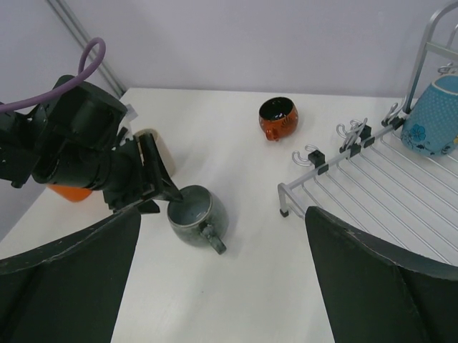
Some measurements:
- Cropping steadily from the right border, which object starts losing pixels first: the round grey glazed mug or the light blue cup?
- the light blue cup
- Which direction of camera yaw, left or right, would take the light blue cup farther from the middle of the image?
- left
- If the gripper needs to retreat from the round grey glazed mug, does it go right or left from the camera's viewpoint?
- right
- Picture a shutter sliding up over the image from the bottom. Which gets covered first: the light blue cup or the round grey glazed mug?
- the round grey glazed mug
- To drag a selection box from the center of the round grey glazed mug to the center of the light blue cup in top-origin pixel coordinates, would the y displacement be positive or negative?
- negative
